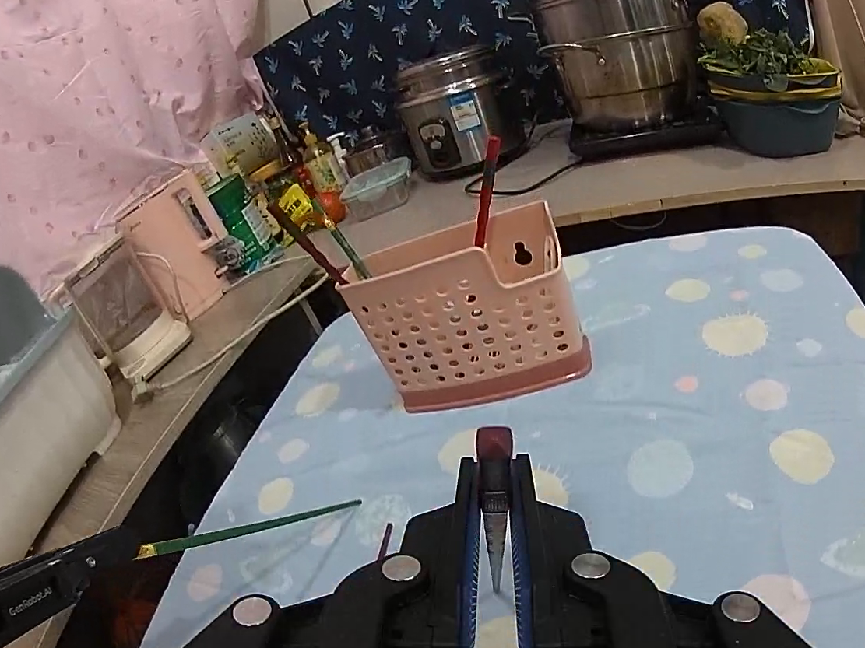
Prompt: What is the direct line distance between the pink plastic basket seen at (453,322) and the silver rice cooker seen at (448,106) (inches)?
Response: They're about 25.5 inches apart.

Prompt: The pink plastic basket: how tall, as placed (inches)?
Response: I'd say 5.6 inches.

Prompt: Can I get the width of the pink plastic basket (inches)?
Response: About 7.1 inches, judging by the image.

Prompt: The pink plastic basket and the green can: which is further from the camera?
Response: It's the green can.

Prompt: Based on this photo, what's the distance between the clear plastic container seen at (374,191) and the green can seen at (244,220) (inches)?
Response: Roughly 11.0 inches.

